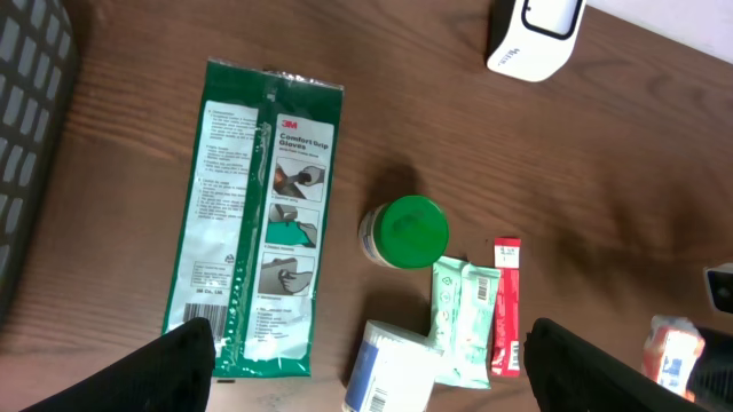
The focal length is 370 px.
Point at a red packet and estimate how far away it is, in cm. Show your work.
Pixel: (505, 361)
Edges: (505, 375), (506, 238)
Size in pixels = sqrt((506 - 505)^2 + (375 - 238)^2) = 137 px
Real size ≈ 15.7 cm
Distance = focal length * real size / size in pixels = 370 * 15.7 / 137 = 42.4 cm
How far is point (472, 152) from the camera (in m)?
0.452
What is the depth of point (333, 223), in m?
0.397
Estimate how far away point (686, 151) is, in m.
0.547
